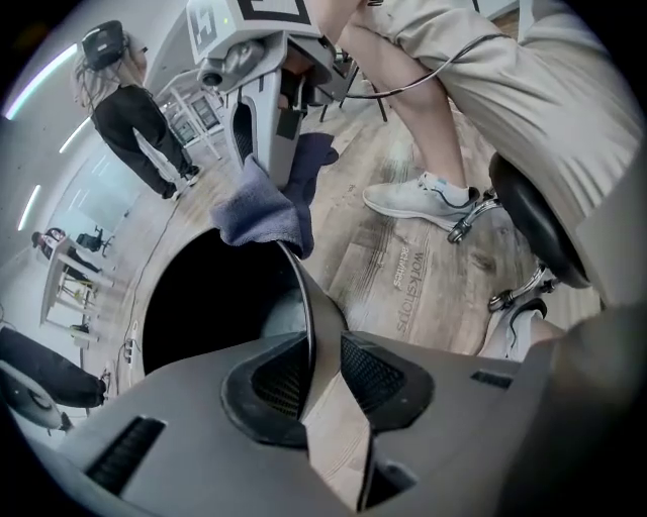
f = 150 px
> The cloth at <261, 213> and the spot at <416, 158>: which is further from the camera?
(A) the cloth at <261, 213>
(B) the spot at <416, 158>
(B) the spot at <416, 158>
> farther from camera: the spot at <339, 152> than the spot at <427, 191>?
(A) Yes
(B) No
(A) Yes
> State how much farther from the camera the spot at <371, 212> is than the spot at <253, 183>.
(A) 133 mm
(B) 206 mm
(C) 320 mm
(C) 320 mm
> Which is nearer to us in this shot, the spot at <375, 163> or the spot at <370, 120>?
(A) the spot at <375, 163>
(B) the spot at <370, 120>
(A) the spot at <375, 163>
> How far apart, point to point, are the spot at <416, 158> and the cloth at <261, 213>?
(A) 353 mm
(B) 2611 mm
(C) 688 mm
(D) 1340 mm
(C) 688 mm
